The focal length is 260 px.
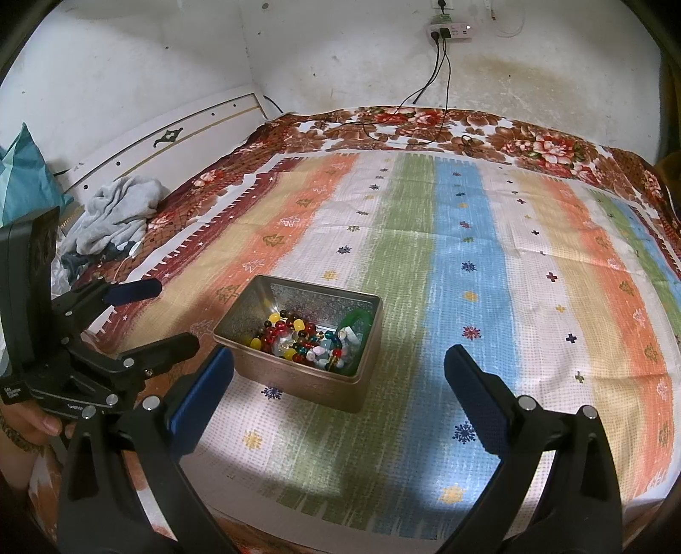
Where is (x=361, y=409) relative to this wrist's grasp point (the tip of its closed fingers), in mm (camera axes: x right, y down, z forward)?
(19, 90, 96)

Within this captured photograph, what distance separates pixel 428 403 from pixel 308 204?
44.3 cm

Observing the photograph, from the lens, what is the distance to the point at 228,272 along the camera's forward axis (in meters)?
0.399

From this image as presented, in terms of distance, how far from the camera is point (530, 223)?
0.402m

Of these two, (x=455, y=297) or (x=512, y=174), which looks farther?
(x=512, y=174)

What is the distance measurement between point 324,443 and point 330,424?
21mm

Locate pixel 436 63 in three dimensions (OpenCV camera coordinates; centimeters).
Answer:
(39.9, -88.2, 76.3)

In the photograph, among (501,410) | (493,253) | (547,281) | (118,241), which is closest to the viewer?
(501,410)

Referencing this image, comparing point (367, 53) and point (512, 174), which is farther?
point (367, 53)

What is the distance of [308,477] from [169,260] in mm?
461

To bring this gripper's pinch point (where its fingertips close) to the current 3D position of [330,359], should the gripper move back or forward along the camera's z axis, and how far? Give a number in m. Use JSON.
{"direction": "forward", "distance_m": 0.128}

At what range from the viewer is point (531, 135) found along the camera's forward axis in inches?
26.59

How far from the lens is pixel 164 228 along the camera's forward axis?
1.793 ft

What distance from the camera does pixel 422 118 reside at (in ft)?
2.937

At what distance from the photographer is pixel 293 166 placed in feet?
2.426

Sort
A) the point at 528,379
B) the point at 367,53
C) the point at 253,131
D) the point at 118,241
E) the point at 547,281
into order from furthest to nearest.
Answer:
the point at 253,131 > the point at 367,53 > the point at 118,241 > the point at 547,281 > the point at 528,379

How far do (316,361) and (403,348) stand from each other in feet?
0.313

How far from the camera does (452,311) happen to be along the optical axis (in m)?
0.296

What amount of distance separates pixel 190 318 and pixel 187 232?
291mm

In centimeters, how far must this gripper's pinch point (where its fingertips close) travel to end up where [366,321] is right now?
13.7

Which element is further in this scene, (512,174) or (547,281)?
(512,174)

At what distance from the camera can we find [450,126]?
829 millimetres

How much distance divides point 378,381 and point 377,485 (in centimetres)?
10.7

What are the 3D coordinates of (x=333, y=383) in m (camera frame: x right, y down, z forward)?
(-0.005, 0.083, 0.188)

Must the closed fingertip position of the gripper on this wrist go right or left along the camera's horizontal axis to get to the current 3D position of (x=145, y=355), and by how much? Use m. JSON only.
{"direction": "left", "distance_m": 0.110}

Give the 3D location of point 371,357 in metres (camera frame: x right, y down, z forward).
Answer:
(0.029, 0.074, 0.229)

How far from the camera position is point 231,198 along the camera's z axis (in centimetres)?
63.2
